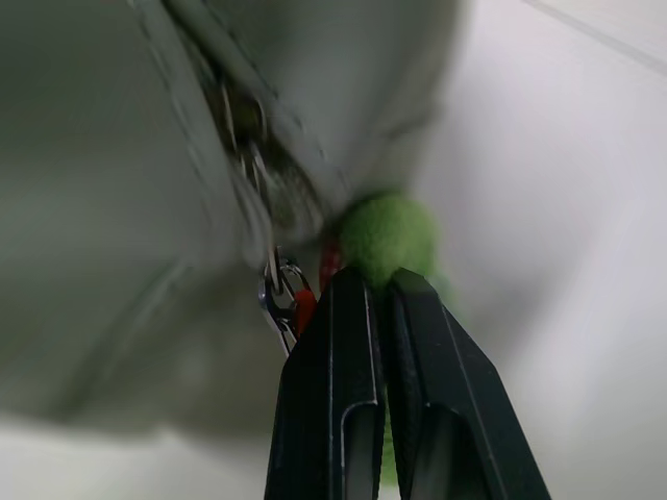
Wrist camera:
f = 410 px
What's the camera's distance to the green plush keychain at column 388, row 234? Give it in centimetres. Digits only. 9
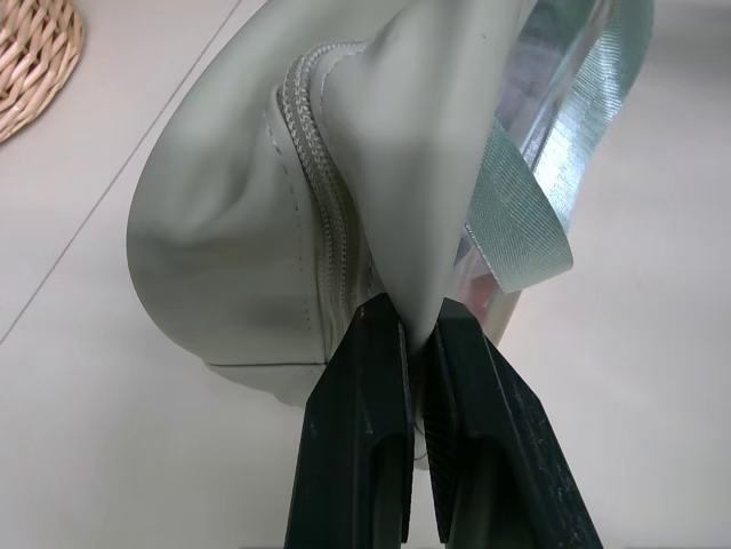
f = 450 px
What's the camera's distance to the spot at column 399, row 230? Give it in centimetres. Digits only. 7
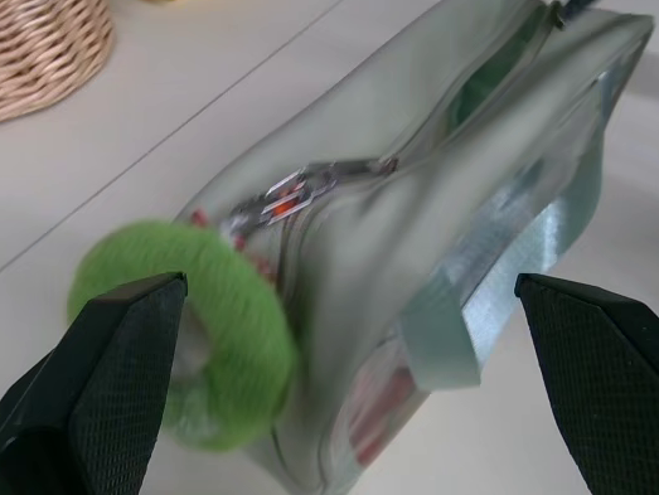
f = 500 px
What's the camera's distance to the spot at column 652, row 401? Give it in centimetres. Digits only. 7
